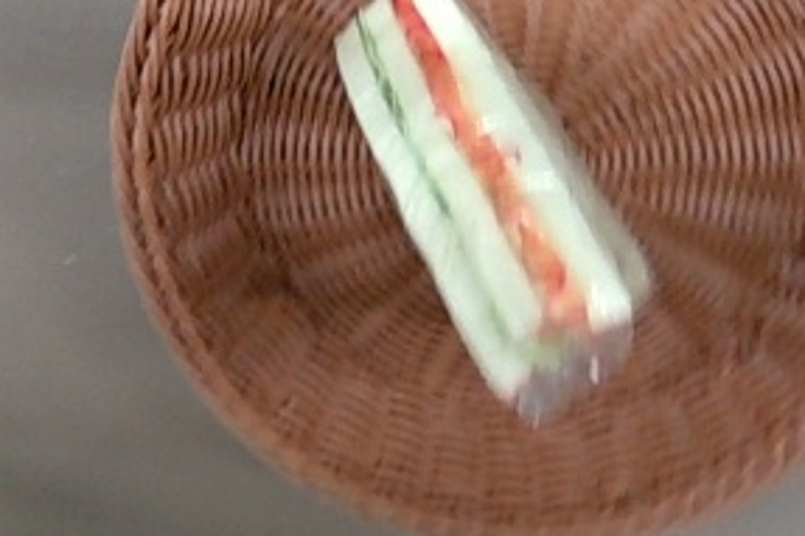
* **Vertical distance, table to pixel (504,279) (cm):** 11.7
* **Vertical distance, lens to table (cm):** 41.8
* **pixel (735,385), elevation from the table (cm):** 3.2
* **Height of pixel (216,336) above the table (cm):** 4.2
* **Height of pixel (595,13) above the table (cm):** 1.9
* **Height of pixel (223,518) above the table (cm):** 0.0
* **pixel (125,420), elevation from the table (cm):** 0.0
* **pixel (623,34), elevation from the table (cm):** 2.0
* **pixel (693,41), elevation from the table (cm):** 1.9
